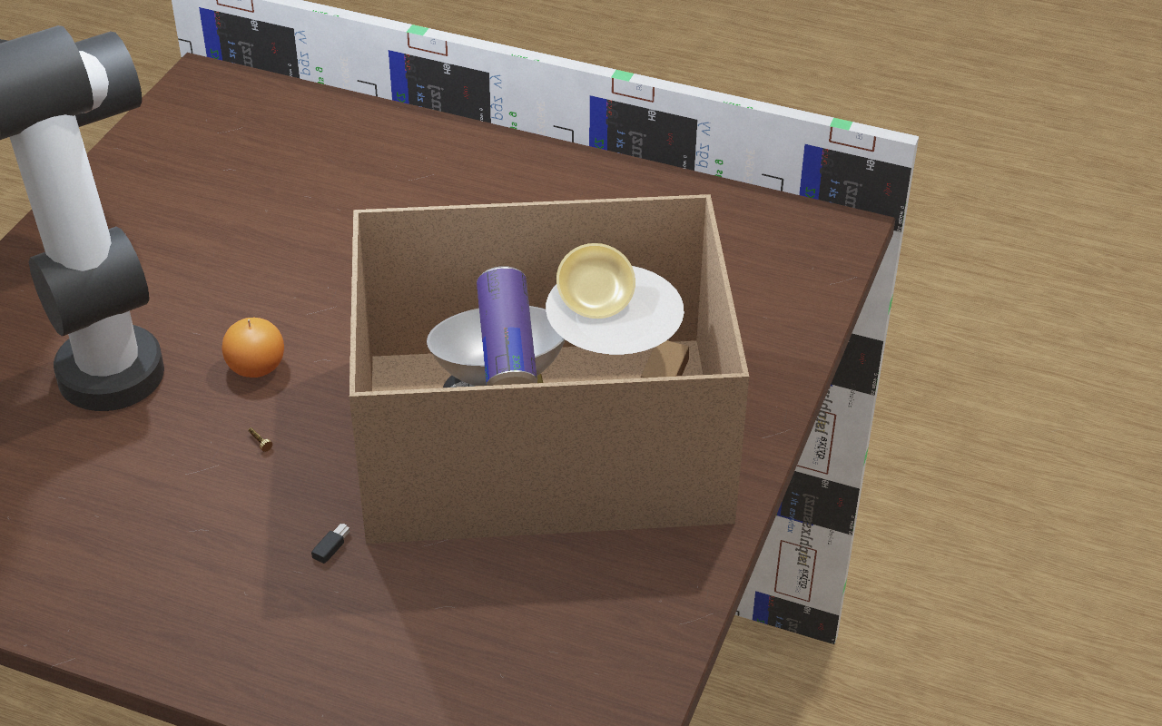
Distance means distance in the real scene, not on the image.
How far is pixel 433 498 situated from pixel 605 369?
330 millimetres

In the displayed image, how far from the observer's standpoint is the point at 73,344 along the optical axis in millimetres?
2063

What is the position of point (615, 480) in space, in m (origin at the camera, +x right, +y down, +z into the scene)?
(0.036, 0.124, 1.902)

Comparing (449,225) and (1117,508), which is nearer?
(449,225)

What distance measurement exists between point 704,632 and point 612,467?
0.642 feet

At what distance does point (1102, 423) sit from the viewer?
10.959 feet

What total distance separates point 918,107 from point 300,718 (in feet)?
8.849

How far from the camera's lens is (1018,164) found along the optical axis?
3.926 metres

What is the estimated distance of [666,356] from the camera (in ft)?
6.695

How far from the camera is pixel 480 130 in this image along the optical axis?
2.496m

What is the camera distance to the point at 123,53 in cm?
210.0

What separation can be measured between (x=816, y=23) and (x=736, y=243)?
2159 millimetres

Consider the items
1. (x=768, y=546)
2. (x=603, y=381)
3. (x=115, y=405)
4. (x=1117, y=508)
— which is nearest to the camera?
(x=603, y=381)

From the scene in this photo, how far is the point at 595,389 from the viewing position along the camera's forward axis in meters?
1.809

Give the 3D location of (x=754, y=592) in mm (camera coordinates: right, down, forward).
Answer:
(284, 374, 2946)

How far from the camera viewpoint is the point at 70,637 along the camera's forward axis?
1.843 m

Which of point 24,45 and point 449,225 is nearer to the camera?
point 24,45

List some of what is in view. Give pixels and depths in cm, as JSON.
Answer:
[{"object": "plug", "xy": [329, 544], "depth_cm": 192.2}, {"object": "can", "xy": [506, 327], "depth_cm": 186.9}]
